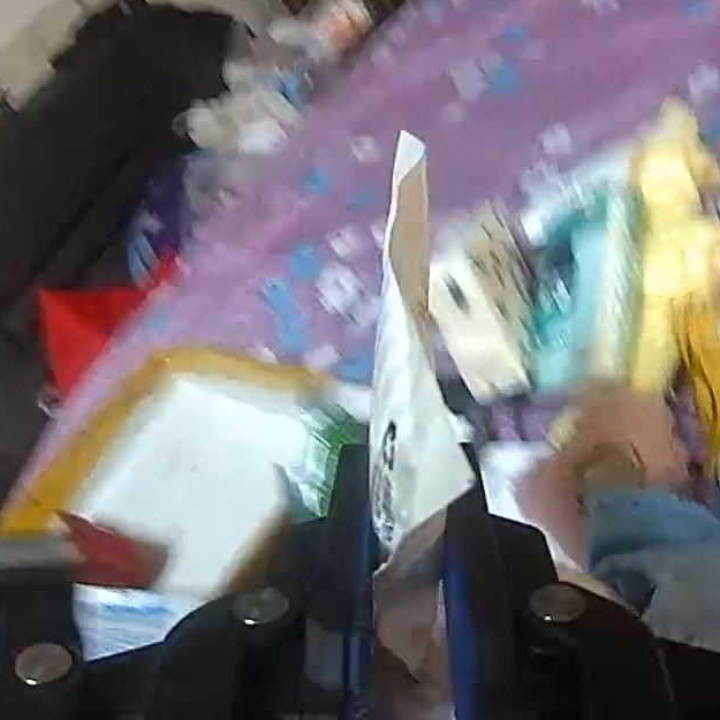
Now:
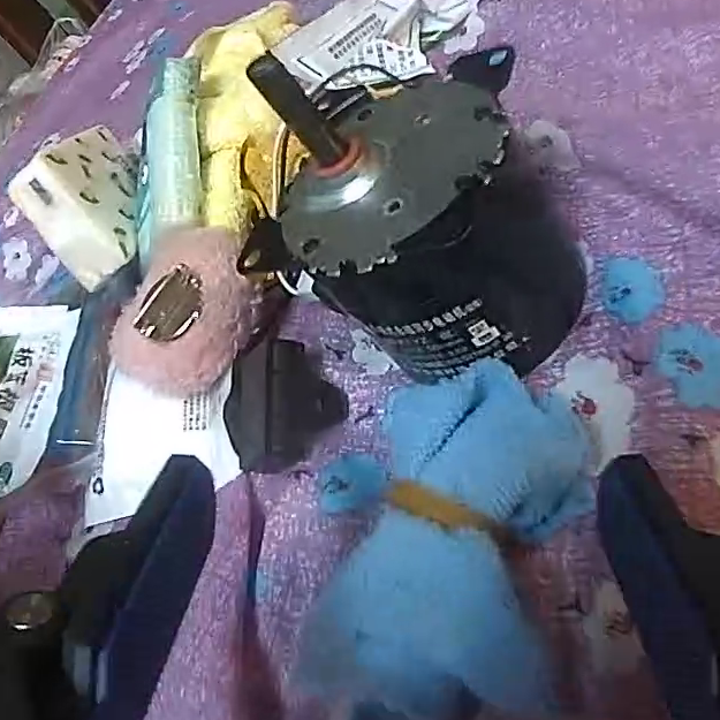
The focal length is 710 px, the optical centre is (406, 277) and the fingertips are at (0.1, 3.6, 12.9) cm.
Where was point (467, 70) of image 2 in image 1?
out of view
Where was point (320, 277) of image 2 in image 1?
out of view
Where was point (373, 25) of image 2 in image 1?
out of view
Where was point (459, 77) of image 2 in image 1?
out of view
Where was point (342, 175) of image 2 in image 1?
out of view
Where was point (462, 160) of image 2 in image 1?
out of view
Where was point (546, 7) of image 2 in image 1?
out of view
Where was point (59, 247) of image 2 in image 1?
[464, 350]
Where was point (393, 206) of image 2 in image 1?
out of view
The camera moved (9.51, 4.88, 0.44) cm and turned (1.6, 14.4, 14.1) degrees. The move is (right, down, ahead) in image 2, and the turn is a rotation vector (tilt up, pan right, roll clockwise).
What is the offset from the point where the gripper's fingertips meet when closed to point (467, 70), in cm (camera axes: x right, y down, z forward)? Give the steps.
In image 1: out of view, so can't triangulate
Estimated depth ~ 16.1 cm
Right of the camera = (x - centre x) * depth / focal length = (467 - 406) * 16.1 / 710 = 1.4 cm
Down from the camera = (y - centre y) * depth / focal length = (70 - 277) * 16.1 / 710 = -4.7 cm
From the fingertips = (right, down, depth) - fingertips = (1.4, -4.7, 16.1) - (0.1, 3.6, 12.9) = (1.3, -8.3, 3.2) cm
Between the fingers? no
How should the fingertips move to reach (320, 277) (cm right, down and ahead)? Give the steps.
In image 1: out of view, so can't triangulate
Estimated depth ~ 15.0 cm
Right of the camera = (x - centre x) * depth / focal length = (320 - 406) * 15.0 / 710 = -1.8 cm
Down from the camera = (y - centre y) * depth / focal length = (277 - 277) * 15.0 / 710 = 0.0 cm
From the fingertips = (right, down, depth) - fingertips = (-1.8, 0.0, 15.0) - (0.1, 3.6, 12.9) = (-1.9, -3.6, 2.1) cm
Between the fingers? no
